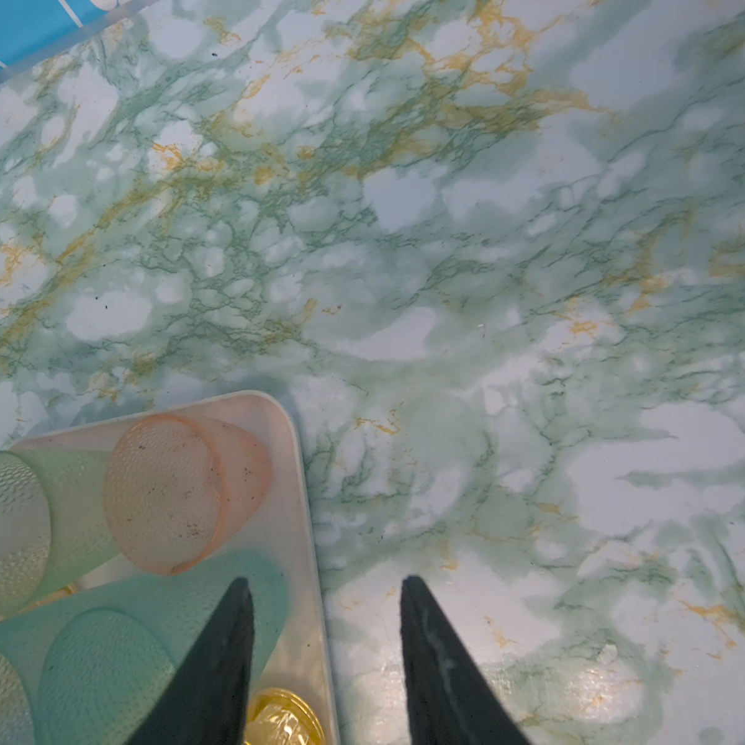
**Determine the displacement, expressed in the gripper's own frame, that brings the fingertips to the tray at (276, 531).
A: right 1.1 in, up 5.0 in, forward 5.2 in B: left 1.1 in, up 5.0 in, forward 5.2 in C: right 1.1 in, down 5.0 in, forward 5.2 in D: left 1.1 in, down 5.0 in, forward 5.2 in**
D

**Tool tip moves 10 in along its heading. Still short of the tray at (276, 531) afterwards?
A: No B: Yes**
A

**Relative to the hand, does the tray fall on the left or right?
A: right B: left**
B

